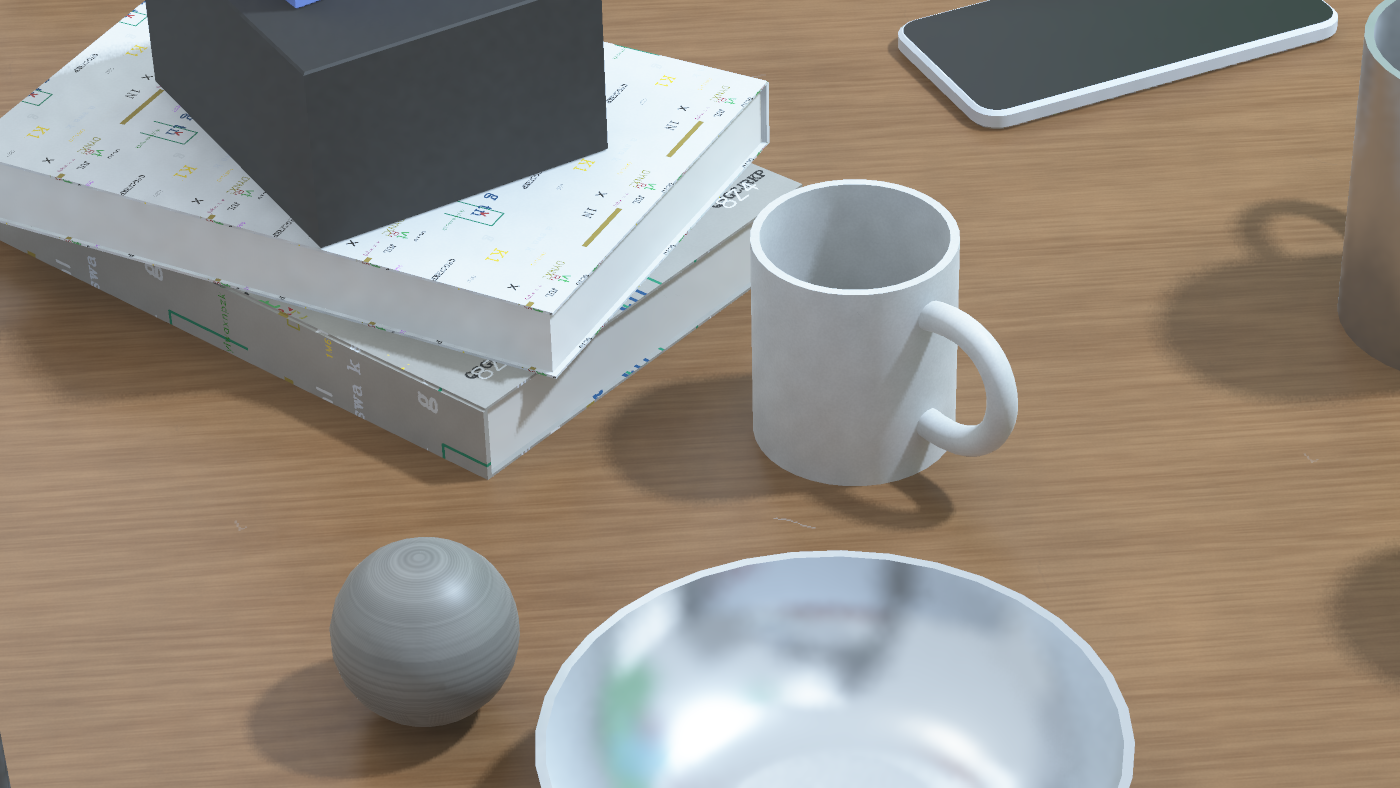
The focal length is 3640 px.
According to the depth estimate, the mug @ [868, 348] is 3.8 feet from the camera.
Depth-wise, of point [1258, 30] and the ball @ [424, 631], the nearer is the ball @ [424, 631].
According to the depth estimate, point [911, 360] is 3.8 feet from the camera.
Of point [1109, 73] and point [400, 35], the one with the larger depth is point [1109, 73].
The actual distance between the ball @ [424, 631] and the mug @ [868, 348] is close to 0.6 feet.
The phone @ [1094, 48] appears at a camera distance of 4.5 feet.
